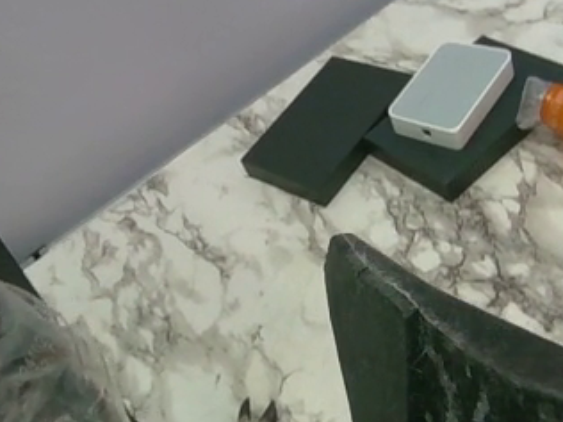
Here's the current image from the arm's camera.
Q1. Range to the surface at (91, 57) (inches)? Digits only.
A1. 28

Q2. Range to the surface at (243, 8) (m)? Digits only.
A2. 0.77

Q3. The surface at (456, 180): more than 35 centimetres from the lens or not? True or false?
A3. true

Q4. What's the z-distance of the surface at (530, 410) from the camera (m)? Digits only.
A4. 0.07

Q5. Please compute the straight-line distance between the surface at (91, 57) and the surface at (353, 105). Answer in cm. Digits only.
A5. 27

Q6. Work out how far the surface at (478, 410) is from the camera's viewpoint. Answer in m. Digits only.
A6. 0.08

